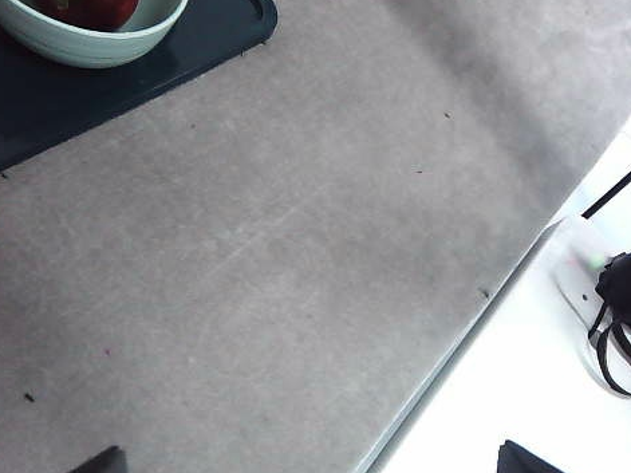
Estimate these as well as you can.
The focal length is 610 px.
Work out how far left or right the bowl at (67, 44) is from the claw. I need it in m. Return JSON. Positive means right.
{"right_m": -0.129}
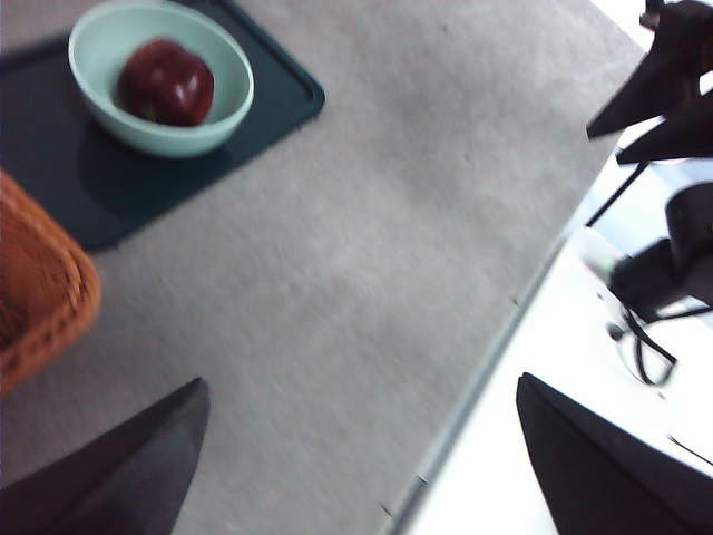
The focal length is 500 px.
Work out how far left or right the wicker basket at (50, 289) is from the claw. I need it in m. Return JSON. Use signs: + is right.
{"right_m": -0.169}
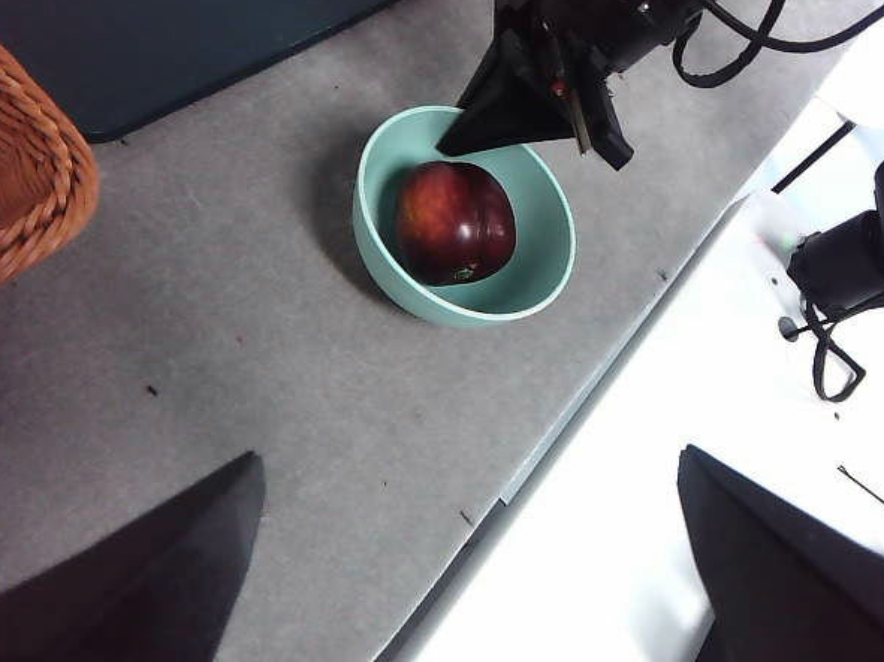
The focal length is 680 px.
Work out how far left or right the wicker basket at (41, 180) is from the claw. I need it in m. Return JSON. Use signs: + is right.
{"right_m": -0.161}
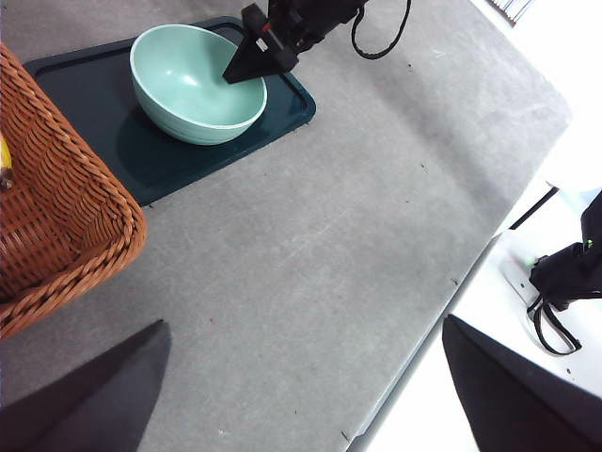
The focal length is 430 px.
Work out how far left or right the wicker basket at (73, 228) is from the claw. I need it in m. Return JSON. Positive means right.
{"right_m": -0.170}
